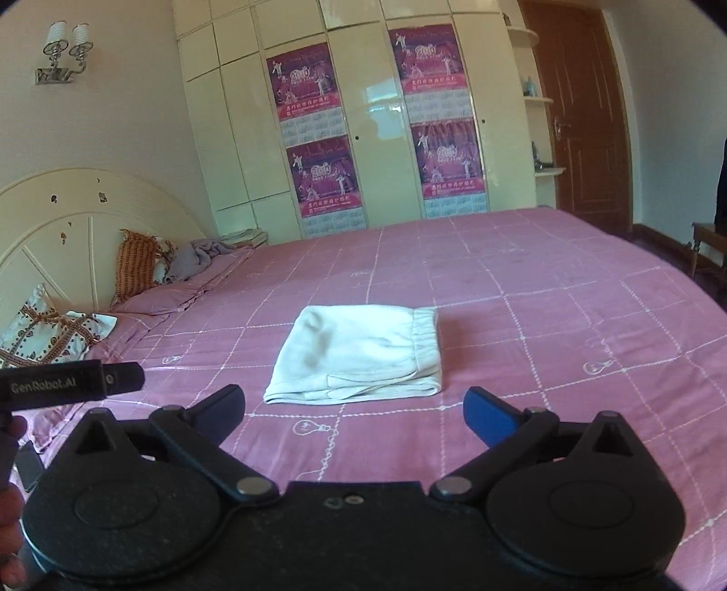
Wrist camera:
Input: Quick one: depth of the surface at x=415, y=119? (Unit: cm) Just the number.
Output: 173.7
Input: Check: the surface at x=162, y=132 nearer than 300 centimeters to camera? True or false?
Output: True.
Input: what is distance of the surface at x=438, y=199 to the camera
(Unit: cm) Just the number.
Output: 193.6
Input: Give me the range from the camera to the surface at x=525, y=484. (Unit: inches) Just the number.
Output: 2.1
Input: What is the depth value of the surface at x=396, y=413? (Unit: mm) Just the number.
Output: 462
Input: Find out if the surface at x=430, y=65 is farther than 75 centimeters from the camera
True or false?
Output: True.
